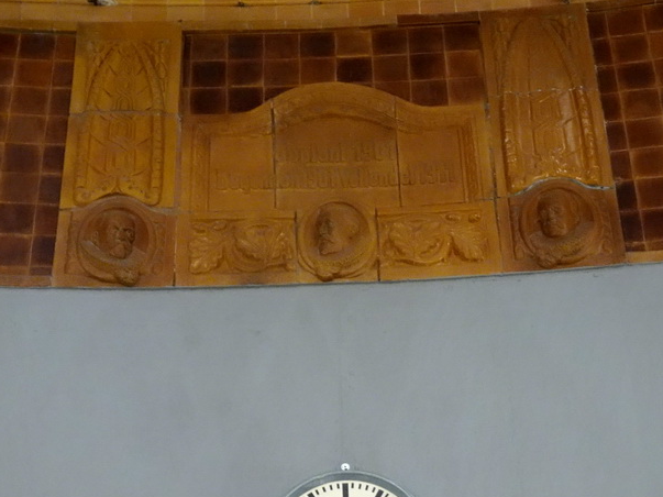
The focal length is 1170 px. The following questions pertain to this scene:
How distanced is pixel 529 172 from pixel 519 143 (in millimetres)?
137

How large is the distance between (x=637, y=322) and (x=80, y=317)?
207cm

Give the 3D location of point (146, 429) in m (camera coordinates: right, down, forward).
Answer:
(-0.67, 0.65, 4.22)

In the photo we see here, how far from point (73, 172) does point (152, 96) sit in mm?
472

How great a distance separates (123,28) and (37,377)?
1591mm

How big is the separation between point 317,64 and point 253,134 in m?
0.43

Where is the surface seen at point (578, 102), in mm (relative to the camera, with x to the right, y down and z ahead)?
(1004, -591, 4772)

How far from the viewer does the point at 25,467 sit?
4121 millimetres

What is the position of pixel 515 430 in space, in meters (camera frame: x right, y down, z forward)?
(0.66, 0.65, 4.17)

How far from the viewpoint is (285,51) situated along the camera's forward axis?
196 inches

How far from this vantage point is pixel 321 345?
438 centimetres

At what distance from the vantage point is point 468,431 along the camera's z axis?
13.7ft

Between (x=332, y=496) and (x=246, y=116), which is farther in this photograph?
(x=246, y=116)

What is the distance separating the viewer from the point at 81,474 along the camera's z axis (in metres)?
4.13

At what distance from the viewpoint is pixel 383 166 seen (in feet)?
15.6

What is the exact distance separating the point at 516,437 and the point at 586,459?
0.26 metres

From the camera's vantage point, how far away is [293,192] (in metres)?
4.71

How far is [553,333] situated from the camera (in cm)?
432

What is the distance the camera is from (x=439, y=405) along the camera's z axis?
4252 mm

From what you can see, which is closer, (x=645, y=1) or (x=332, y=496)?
(x=332, y=496)
